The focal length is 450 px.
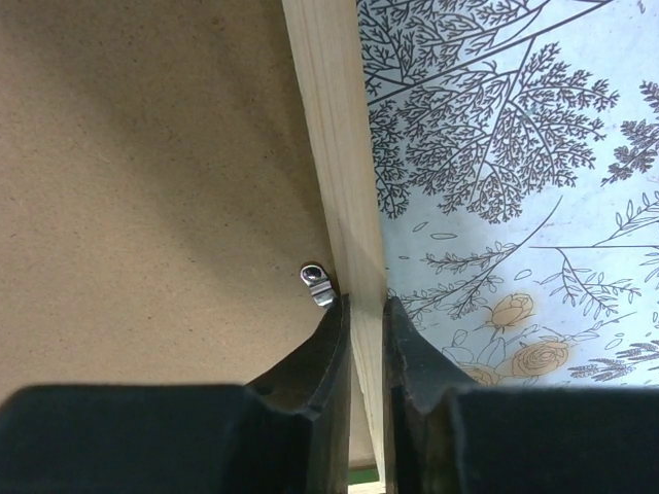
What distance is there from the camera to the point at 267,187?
13.6cm

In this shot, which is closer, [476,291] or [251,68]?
[251,68]

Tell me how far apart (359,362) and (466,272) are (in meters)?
0.052

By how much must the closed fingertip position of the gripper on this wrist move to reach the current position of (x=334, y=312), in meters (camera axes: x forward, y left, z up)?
(-0.023, 0.011, 0.002)

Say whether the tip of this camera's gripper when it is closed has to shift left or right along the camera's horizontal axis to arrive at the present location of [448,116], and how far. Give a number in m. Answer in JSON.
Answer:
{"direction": "right", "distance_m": 0.022}

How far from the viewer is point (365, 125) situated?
0.113 meters

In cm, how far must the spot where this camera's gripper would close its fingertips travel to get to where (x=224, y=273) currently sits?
4.9

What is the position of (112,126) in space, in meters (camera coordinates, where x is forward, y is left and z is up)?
(0.125, 0.058, 0.032)

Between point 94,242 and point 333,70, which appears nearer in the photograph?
point 333,70

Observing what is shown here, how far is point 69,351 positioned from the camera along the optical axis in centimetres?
17.4

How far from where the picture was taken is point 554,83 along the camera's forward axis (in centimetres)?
12.0

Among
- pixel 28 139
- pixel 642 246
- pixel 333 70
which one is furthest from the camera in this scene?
pixel 642 246

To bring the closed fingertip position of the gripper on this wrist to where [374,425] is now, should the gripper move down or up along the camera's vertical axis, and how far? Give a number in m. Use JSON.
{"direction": "down", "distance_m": 0.056}

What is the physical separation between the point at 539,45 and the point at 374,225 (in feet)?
0.216

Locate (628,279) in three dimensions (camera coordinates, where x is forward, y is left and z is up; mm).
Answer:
(167, -120, -13)

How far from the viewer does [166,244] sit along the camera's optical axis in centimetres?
14.7

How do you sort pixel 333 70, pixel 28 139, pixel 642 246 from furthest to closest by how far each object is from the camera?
pixel 642 246 → pixel 28 139 → pixel 333 70

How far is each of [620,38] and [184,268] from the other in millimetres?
146

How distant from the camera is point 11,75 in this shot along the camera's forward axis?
0.117 meters

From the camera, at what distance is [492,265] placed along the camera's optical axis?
0.532 ft

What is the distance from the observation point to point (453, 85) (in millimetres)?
121

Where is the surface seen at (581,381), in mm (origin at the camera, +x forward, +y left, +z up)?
(210, -125, -67)

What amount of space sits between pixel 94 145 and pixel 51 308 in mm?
67

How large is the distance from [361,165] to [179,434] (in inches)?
3.78

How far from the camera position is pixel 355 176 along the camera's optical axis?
121 millimetres

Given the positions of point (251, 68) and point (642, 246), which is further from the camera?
point (642, 246)

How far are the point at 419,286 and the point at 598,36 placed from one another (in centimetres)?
9.8
